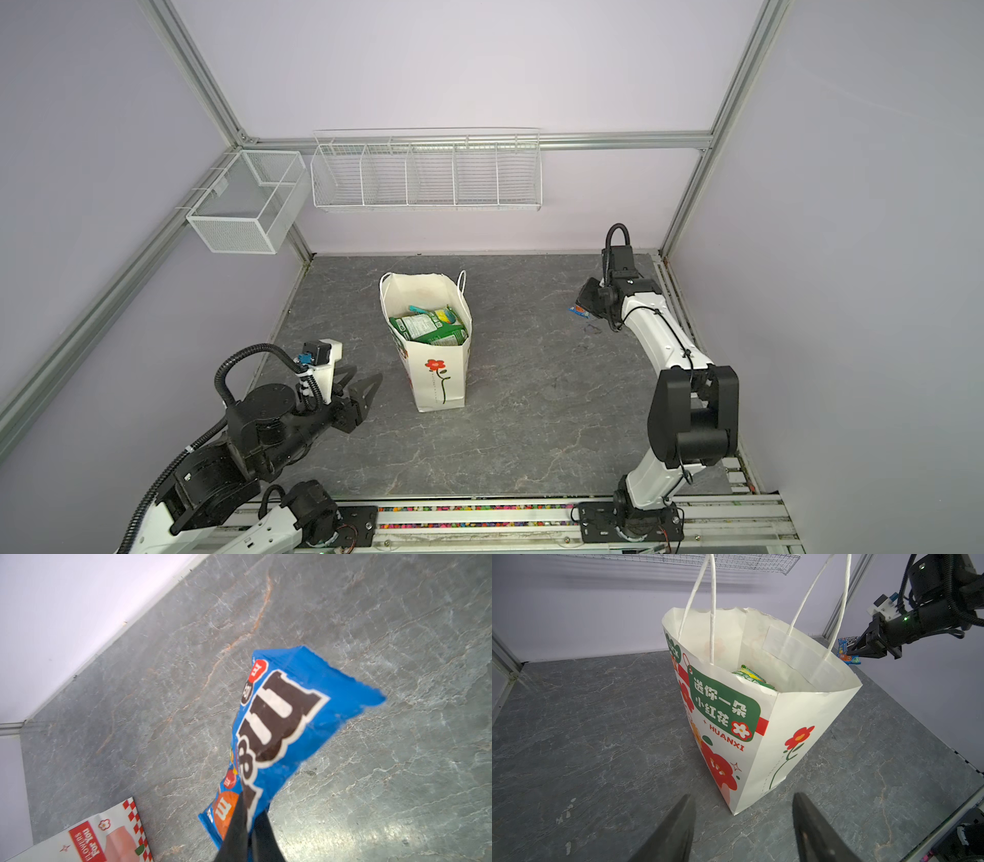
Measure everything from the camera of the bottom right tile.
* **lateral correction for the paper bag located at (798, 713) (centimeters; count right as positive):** 6
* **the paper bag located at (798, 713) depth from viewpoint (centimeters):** 17
